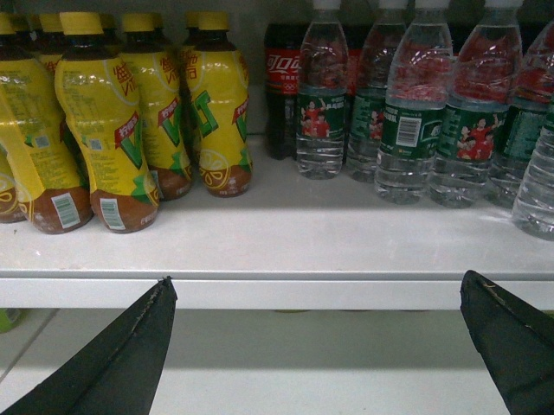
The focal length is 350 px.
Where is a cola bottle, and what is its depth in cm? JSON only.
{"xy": [282, 95], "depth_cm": 48.1}
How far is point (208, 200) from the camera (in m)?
0.432
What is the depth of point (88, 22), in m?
0.282
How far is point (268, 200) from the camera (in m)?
0.433
